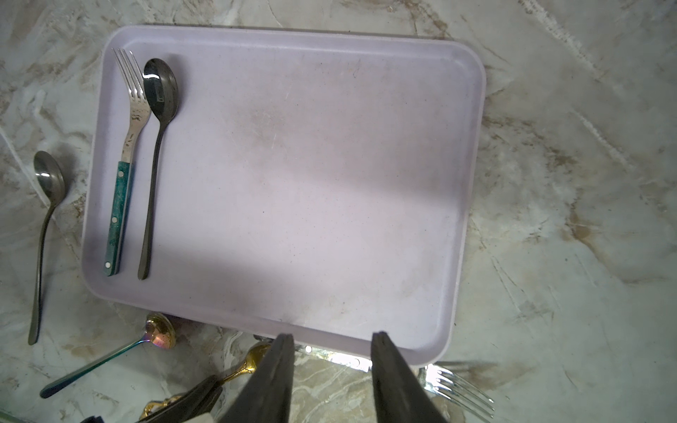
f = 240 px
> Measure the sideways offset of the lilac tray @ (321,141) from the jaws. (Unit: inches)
0.6 in to the left
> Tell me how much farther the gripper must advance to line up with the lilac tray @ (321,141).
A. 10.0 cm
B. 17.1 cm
B
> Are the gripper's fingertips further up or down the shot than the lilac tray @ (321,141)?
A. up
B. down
B
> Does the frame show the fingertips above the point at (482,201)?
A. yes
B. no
B
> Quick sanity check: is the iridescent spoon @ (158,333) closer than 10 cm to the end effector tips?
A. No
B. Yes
A
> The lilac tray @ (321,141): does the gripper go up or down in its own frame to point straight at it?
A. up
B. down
A
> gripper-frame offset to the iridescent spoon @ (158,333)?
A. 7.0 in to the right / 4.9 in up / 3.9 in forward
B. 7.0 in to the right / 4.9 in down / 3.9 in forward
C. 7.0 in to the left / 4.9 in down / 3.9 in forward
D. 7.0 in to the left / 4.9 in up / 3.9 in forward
C
